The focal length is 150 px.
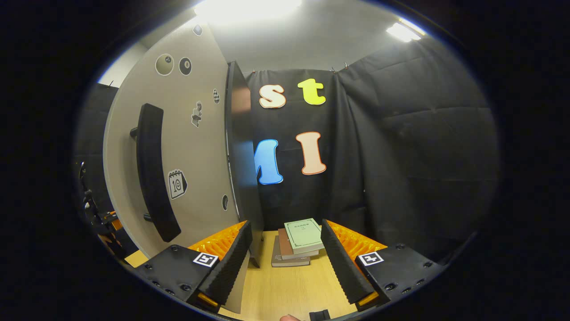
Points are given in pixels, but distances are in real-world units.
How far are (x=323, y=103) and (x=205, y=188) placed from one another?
0.877 meters

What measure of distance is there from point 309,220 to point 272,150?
0.485 m

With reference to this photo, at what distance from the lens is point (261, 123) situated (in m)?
0.804

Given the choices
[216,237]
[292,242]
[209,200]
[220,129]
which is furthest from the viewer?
[292,242]

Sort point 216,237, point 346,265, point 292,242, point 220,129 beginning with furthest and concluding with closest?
point 292,242, point 220,129, point 216,237, point 346,265

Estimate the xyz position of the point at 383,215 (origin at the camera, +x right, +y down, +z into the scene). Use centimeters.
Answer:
(56.1, 34.0, 63.3)

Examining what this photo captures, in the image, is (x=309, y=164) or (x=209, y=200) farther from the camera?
(x=309, y=164)

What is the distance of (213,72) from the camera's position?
0.240m

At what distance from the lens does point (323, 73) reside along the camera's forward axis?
83.7 cm

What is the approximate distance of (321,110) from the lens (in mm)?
833

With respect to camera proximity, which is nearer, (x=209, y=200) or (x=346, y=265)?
(x=346, y=265)

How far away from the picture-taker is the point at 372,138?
685 millimetres

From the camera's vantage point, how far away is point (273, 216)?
2.668 feet

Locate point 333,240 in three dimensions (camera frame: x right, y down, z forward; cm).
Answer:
(3.9, 7.3, 9.8)

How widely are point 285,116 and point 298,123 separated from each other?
8.9 centimetres

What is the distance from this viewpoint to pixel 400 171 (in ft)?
1.809

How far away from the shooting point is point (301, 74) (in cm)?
83.5

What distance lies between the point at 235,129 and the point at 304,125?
0.535m

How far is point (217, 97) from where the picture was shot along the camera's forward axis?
290 millimetres

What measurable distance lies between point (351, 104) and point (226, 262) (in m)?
0.974

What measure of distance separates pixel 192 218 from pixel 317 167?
0.745 m

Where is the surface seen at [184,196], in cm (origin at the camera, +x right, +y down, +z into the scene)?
(-14.2, 5.2, 15.6)
